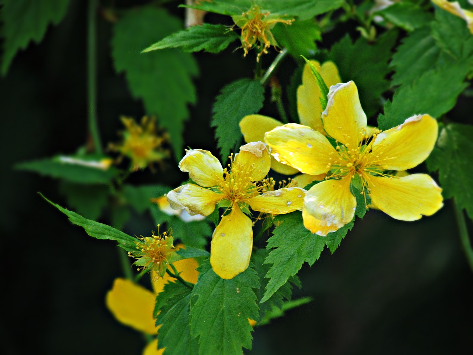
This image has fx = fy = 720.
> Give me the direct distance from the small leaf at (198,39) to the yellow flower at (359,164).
1.9in
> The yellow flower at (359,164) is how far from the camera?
6.6in
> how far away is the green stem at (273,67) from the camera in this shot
7.3in
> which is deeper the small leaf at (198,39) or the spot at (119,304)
the spot at (119,304)
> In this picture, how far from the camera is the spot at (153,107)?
10.8in
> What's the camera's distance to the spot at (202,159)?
6.3in
